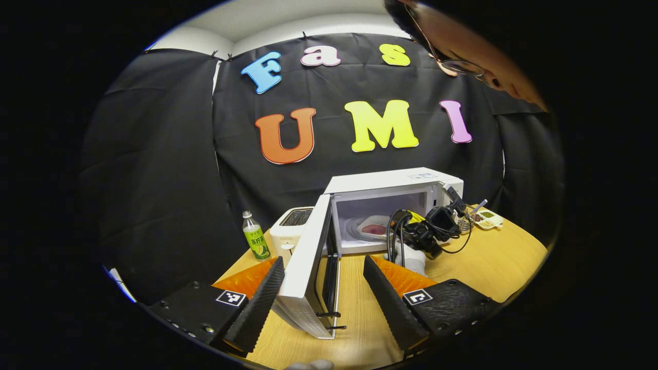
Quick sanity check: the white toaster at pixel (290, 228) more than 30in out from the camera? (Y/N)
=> N
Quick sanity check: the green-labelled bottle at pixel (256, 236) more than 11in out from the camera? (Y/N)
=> Y
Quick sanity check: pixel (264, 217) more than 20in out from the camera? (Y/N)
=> Y
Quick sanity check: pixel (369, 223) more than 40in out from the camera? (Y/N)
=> N
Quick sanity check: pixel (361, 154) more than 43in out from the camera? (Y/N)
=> N
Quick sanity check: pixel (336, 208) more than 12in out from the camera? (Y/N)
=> Y
